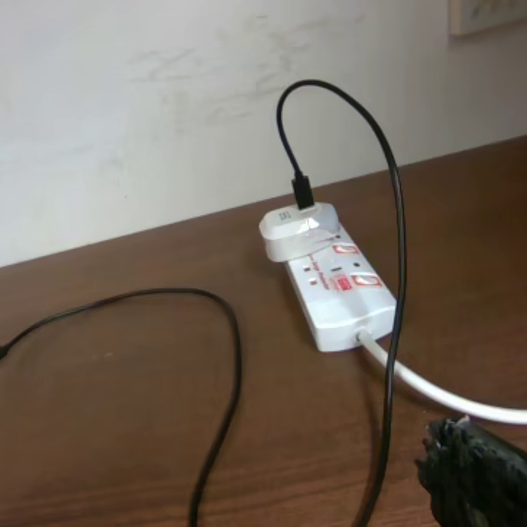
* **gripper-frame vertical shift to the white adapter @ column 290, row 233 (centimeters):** 7.9 down
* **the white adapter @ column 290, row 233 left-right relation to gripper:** right
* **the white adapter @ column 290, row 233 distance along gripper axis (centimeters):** 32.0
